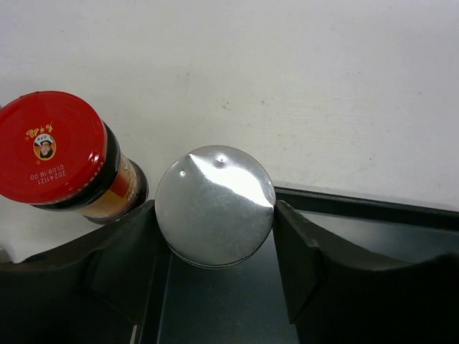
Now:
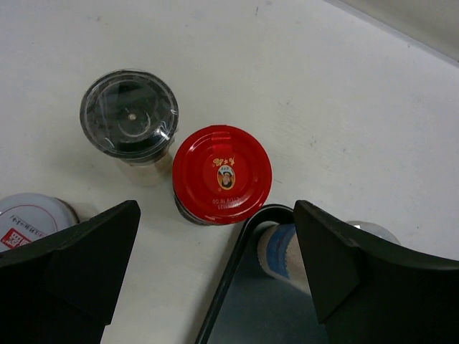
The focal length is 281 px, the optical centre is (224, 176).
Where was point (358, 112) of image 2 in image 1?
[269, 60]
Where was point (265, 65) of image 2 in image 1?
[154, 44]
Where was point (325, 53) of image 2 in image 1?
[217, 13]
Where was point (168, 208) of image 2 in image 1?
[80, 218]
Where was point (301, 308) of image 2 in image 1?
[257, 285]
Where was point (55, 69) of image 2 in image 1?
out of view
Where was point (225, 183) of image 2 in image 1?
[44, 153]
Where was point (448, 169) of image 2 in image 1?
[387, 88]
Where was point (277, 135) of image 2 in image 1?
[184, 109]
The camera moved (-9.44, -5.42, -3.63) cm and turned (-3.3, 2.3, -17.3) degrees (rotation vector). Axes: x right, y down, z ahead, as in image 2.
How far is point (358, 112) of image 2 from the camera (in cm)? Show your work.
In image 1: (269, 60)
Lens distortion: small
Corrected for the turn = (269, 60) rotated by (3.3, -2.3, 17.3) degrees = (294, 59)
Parallax in x = 294 - 358 = -64 px
Pixels from centre = 294 - 224 = 70 px
Depth = (focal length * move right - pixels from centre * move ahead) / parallax = (281 * (-9.44) - 70 * (-3.63)) / (-64) = (-2652.64 - (-254.1)) / (-64) = -2398.54 / (-64) = 37.5 cm
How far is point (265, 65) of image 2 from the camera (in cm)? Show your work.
In image 1: (154, 44)
Lens distortion: small
Corrected for the turn = (154, 44) rotated by (3.3, -2.3, 17.3) degrees = (186, 5)
Parallax in x = 186 - 265 = -79 px
Pixels from centre = 186 - 224 = -38 px
Depth = (focal length * move right - pixels from centre * move ahead) / parallax = (281 * (-9.44) - (-38) * (-3.63)) / (-79) = (-2652.64 - 137.94) / (-79) = -2790.58 / (-79) = 35.3 cm
